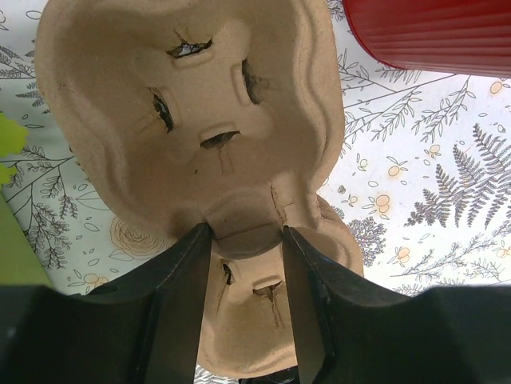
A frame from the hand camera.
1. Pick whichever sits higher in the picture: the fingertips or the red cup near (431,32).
the red cup near (431,32)
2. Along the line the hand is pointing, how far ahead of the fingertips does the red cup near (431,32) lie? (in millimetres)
51 mm
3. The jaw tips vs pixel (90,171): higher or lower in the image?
lower
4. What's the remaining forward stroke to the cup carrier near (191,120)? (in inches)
1.5 in
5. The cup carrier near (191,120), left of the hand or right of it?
left
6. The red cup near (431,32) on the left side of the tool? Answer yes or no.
no
